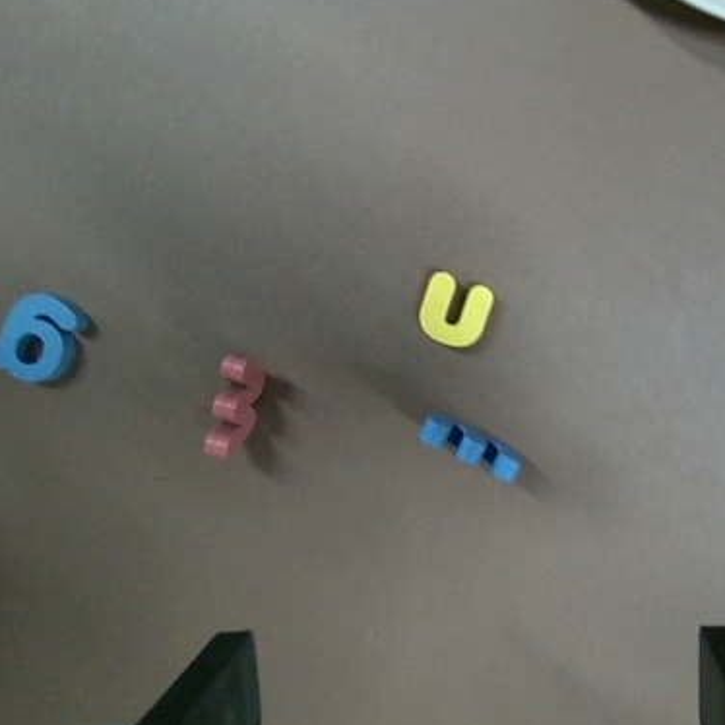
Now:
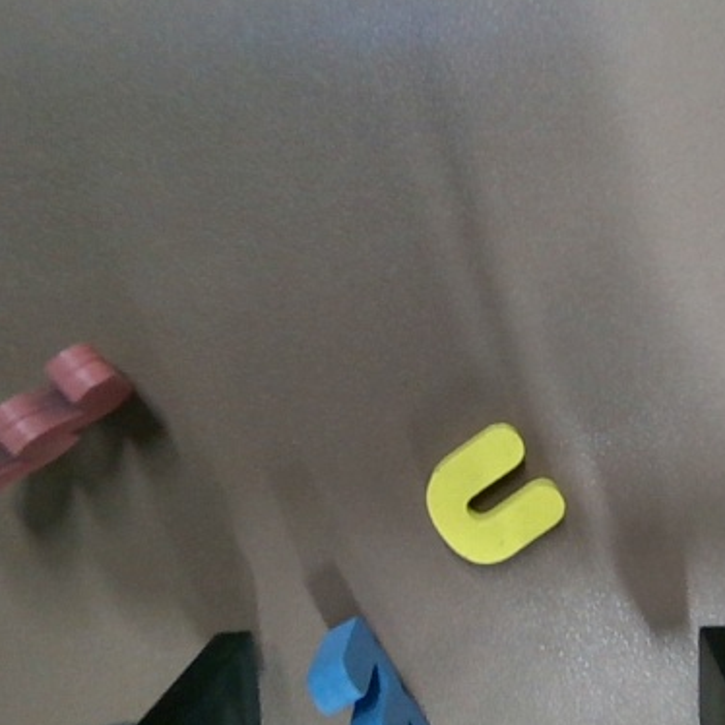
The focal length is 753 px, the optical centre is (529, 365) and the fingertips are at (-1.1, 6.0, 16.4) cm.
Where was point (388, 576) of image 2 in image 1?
[433, 381]
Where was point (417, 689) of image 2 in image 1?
[485, 428]
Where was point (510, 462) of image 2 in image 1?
[450, 286]
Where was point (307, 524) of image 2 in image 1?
[384, 384]
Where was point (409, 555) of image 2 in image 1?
[435, 365]
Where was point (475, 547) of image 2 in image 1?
[461, 338]
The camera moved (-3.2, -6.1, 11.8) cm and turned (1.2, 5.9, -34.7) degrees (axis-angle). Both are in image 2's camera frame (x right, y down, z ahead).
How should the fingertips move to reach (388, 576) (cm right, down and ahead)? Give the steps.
Match in image 1: (433, 381)
Lens distortion: small
With the camera's turn undone = (433, 381) rotated by (-1.2, -5.9, 34.7) degrees = (361, 315)
Shift in y = 315 − 576 = -261 px
Pixels from centre = 315 − 365 = -50 px
Depth = (focal length × move down − pixels from centre × move ahead) ÷ shift = (753 × (-6.1) − (-50) × 11.8) ÷ (-261) = (-4593.3 − (-590)) ÷ (-261) = -4003.3 ÷ (-261) = 15.3 cm
Right of the camera = (x − centre x) × depth ÷ focal length = (388 − 529) × 15.3 ÷ 753 = -2.9 cm
Down from the camera = (y − centre y) × depth ÷ focal length = (576 − 365) × 15.3 ÷ 753 = 4.3 cm
Offset = (right, down, depth) − fingertips = (-2.9, 4.3, 15.3) − (-1.1, 6.0, 16.4) = (-1.8, -1.7, -1.1) cm
Between the fingers? maybe
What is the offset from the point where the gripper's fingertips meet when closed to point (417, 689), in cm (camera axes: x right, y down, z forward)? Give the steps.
Match in image 1: (485, 428)
Lens distortion: small
With the camera's turn undone = (485, 428) rotated by (-1.2, -5.9, 34.7) degrees = (378, 384)
Shift in y = 384 − 689 = -305 px
Pixels from centre = 384 − 365 = 19 px
Depth = (focal length × move down − pixels from centre × move ahead) ÷ shift = (753 × (-6.1) − 19 × 11.8) ÷ (-305) = (-4593.3 − 224.2) ÷ (-305) = -4817.5 ÷ (-305) = 15.8 cm
Right of the camera = (x − centre x) × depth ÷ focal length = (417 − 529) × 15.8 ÷ 753 = -2.4 cm
Down from the camera = (y − centre y) × depth ÷ focal length = (689 − 365) × 15.8 ÷ 753 = 6.8 cm
Offset = (right, down, depth) − fingertips = (-2.4, 6.8, 15.8) − (-1.1, 6.0, 16.4) = (-1.3, 0.8, -0.6) cm
Between the fingers? yes
